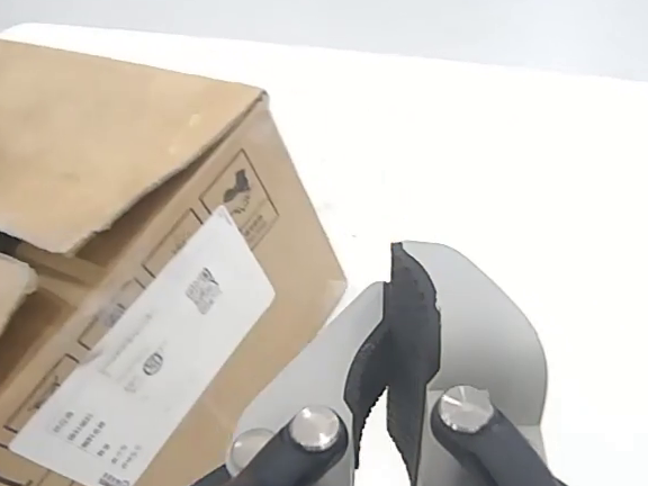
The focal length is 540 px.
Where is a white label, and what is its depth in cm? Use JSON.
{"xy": [149, 353], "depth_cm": 24.3}
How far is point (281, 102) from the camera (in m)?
0.52
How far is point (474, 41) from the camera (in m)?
1.57
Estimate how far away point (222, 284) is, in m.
0.27
